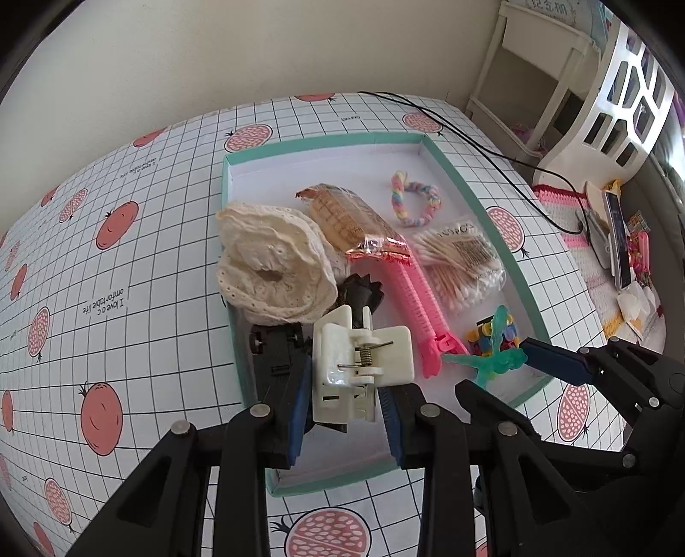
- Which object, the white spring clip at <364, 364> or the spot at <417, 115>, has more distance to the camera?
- the spot at <417, 115>
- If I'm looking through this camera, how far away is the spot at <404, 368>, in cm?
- approx. 9.0 cm
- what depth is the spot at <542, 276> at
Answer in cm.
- approx. 22.3 cm
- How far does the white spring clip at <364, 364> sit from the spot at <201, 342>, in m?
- approx. 0.139 m
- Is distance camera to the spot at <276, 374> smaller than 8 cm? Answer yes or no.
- no
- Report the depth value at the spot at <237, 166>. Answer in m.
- approx. 0.231 m
